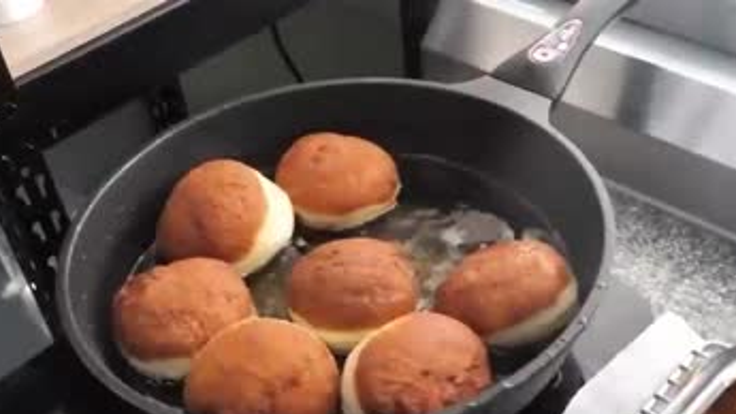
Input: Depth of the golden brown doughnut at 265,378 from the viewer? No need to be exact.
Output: 85 cm
